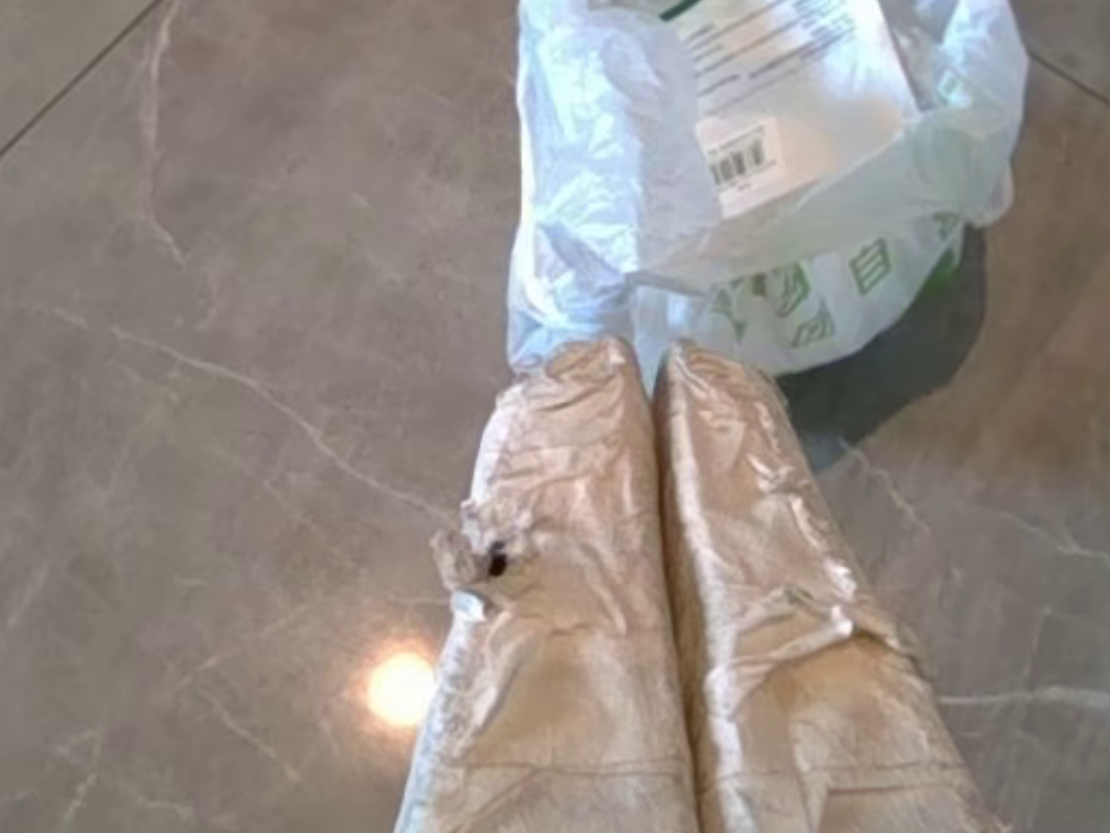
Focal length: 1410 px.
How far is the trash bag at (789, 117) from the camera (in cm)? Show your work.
Actual size ≈ 20.5 cm
Opposite edges: (520, 107), (1017, 126)
Size in pixels = √((1017 - 520)² + (126 - 107)²) = 497 px
Depth = focal length · actual size / size in pixels = 1410 · 20.5 / 497 = 58.2 cm
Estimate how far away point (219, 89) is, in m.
0.790
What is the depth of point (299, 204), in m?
0.767
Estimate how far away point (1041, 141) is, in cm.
78.3
